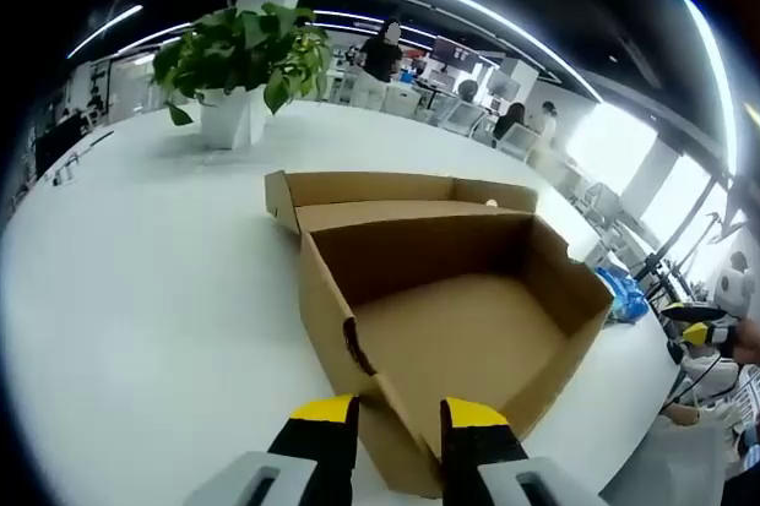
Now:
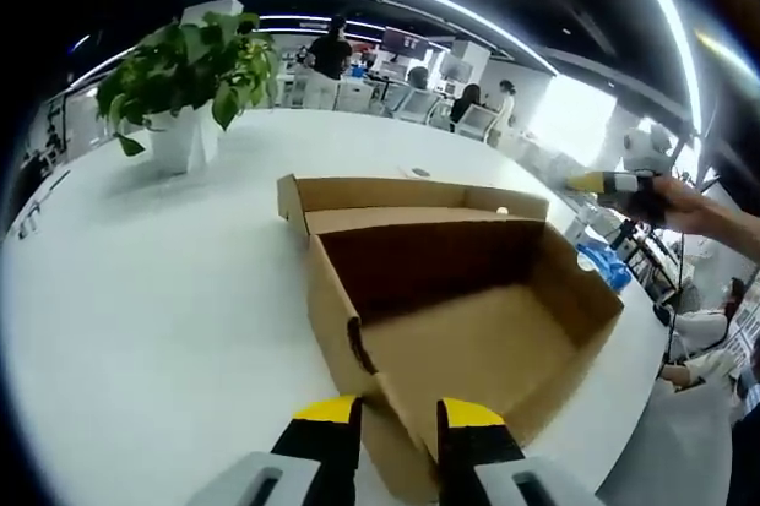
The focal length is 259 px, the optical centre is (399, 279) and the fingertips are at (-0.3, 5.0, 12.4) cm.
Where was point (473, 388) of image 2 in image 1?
[467, 381]
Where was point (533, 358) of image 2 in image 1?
[525, 350]
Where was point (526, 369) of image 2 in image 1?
[518, 361]
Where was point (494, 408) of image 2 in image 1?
[495, 406]
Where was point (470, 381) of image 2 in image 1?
[467, 370]
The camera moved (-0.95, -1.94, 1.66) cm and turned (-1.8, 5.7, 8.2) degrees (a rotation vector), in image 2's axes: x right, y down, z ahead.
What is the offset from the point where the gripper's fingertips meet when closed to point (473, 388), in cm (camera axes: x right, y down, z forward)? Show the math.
In image 1: (467, 381)
Lens distortion: too large to triangulate
Estimated depth ~ 18.5 cm
Right of the camera ~ 5.8 cm
Down from the camera ~ 8.6 cm
From the fingertips = (right, down, depth) - fingertips = (5.8, 8.6, 18.5) - (-0.3, 5.0, 12.4) = (6.1, 3.6, 6.1) cm
Is that point where the fingertips would close? no
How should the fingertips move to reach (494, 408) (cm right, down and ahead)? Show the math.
In image 1: (495, 406)
Lens distortion: too large to triangulate
Estimated depth ~ 17.4 cm
Right of the camera ~ 7.4 cm
Down from the camera ~ 10.1 cm
From the fingertips = (right, down, depth) - fingertips = (7.4, 10.1, 17.4) - (-0.3, 5.0, 12.4) = (7.7, 5.1, 5.0) cm
Is that point where the fingertips would close? no
